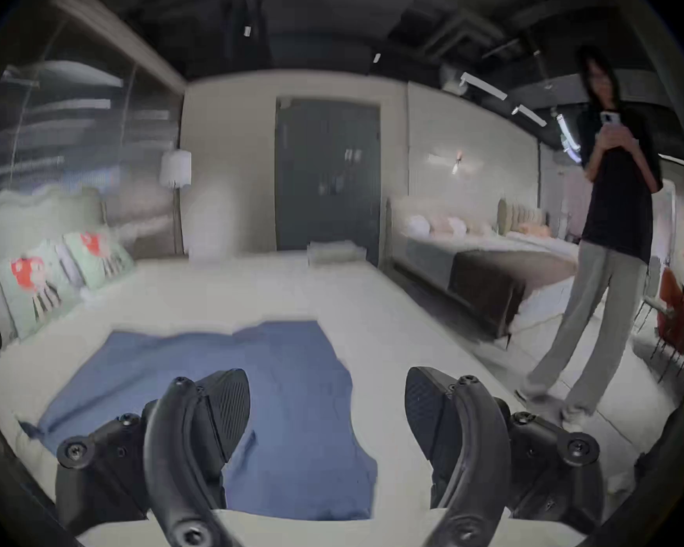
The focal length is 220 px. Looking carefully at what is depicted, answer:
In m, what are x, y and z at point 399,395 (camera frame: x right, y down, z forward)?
(0.104, 0.219, 0.352)

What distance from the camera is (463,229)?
107.01 inches

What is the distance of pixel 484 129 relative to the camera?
9.582 ft

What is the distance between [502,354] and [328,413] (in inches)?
56.76

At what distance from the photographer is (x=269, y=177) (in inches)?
103.24

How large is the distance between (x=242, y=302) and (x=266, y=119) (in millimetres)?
2796

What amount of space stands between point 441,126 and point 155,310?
3.983 metres

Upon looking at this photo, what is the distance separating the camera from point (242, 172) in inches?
99.26

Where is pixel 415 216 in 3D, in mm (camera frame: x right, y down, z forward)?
(1006, -769, 2858)

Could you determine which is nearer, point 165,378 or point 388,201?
point 165,378

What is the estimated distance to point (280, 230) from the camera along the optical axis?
286.0 cm

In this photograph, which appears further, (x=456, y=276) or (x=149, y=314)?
(x=456, y=276)

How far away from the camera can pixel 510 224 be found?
133.36 inches

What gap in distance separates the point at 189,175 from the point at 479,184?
4.287 m

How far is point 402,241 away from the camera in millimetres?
2753

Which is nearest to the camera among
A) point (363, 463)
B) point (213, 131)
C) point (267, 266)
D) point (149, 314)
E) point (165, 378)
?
point (363, 463)

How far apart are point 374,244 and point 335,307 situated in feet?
8.546

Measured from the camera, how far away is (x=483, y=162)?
3099 millimetres

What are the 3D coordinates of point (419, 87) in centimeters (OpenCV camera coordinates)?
(125.3, -289.9, 253.4)

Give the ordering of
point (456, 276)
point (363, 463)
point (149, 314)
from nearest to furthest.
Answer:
point (363, 463)
point (149, 314)
point (456, 276)

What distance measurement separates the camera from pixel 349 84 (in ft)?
7.883

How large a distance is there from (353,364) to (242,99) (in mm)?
3373
